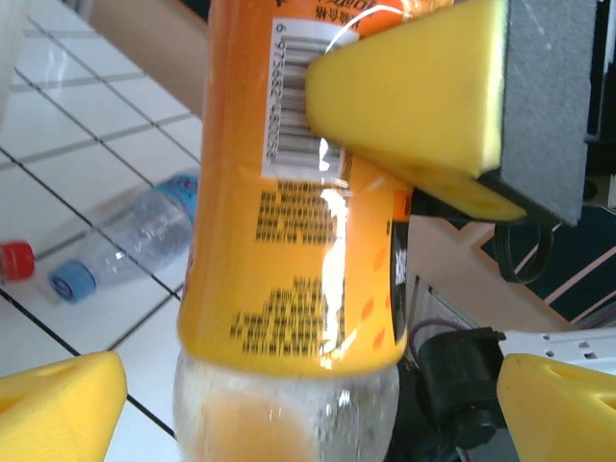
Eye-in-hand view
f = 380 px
**Question:** To close the sideways distance to the red cap @ x=15, y=254, should the arm shift left or right as seen by the wrist camera?
**Answer:** left

**Question:** Would a small leftward step of the gripper, as seen by the wrist camera, shrink its side-to-side gap to the red cap @ x=15, y=254?
**Answer:** yes

